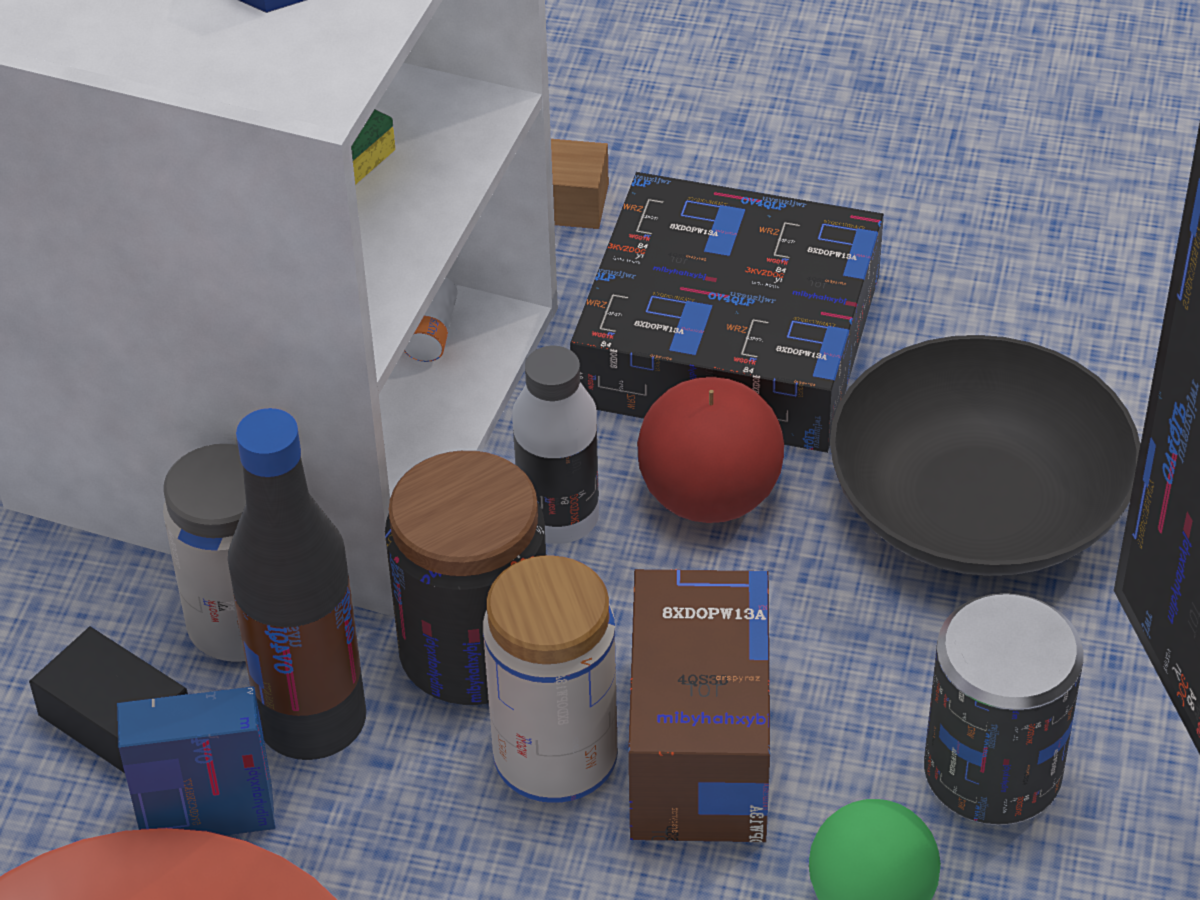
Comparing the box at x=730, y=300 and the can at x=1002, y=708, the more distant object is the box.
